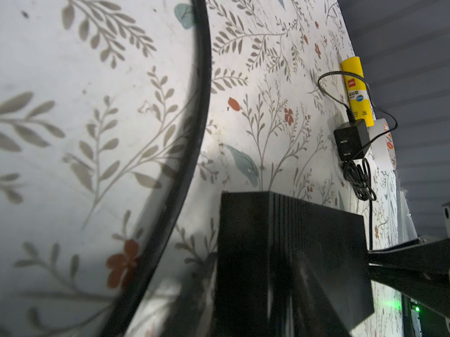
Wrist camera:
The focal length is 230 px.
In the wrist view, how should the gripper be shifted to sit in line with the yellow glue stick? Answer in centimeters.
14.6 centimeters right, 2.3 centimeters up
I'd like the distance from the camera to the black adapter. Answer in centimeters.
25.1 centimeters
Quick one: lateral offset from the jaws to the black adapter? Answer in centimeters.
10.8 centimeters right
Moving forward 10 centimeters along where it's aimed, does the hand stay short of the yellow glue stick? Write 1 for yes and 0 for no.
1
